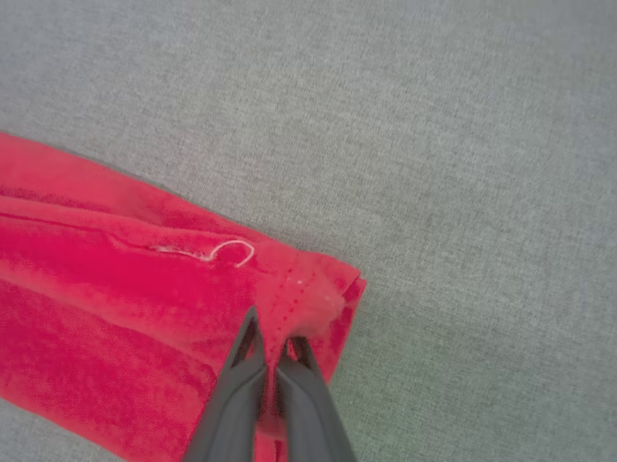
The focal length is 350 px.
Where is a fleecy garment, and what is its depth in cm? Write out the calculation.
Pixel: (37, 269)
Edges: (5, 398), (99, 164)
Size in pixels = √((99 - 5)² + (398 - 164)²) = 252 px
True size ≈ 11.8 cm
Distance from the camera = focal length × true size / size in pixels = 350 × 11.8 / 252 = 16.4 cm
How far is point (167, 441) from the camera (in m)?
0.149
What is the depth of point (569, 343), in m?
0.152
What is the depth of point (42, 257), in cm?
16.0
